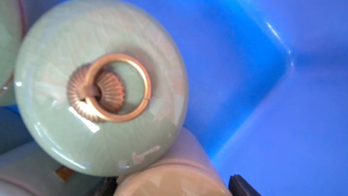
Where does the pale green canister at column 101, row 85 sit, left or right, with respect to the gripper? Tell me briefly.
Going by the photo, left.
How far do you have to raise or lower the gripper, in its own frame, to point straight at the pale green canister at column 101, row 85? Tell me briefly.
It's 7.1 cm up.
